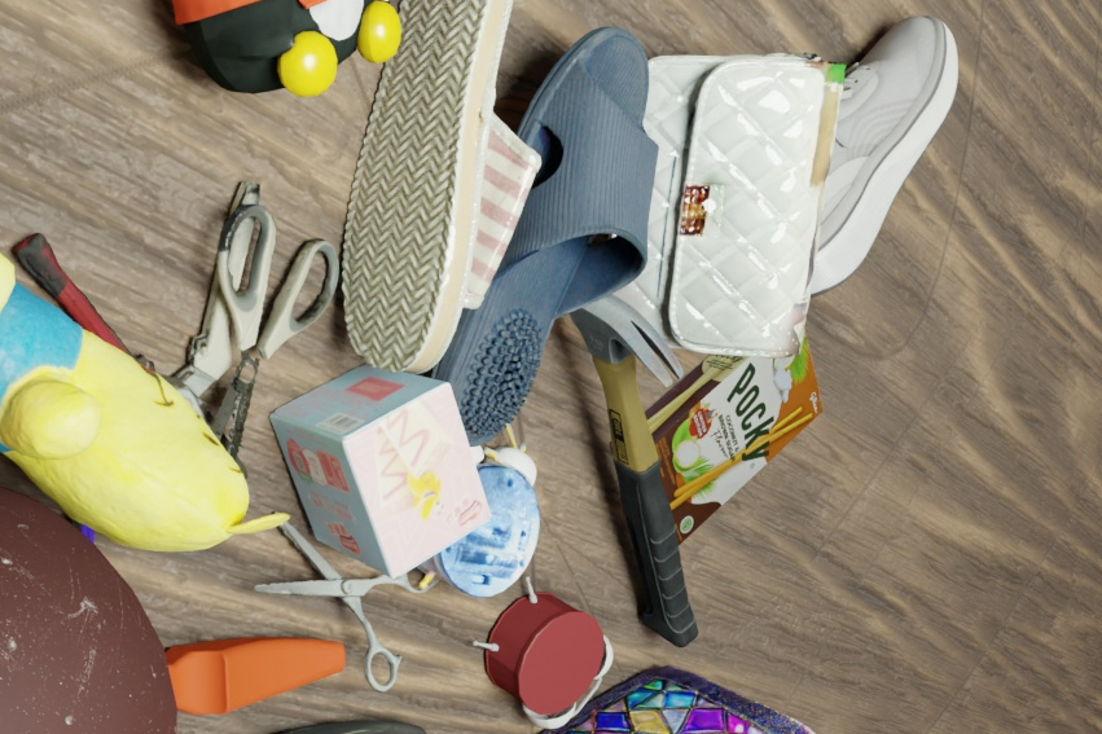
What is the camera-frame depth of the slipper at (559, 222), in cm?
71.2
